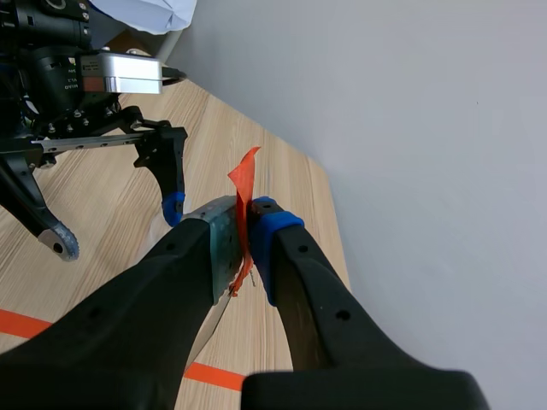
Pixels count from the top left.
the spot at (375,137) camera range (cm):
89.7
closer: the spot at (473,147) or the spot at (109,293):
spot at (109,293)
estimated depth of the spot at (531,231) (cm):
79.1
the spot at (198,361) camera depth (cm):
40.6
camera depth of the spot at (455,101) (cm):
78.3
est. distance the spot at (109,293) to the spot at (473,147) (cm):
89.9
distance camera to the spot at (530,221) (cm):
78.6
